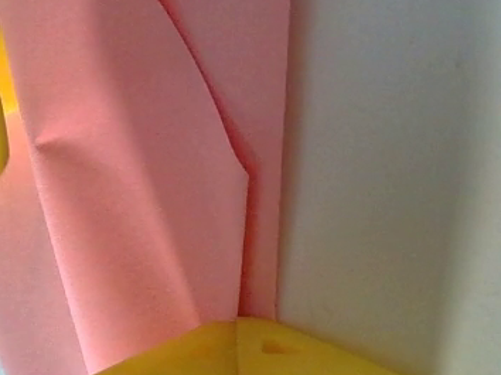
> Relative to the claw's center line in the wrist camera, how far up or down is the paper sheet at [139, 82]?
0.039 m up.
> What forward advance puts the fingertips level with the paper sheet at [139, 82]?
Approximately 0.023 m.
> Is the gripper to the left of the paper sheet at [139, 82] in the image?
Nope.
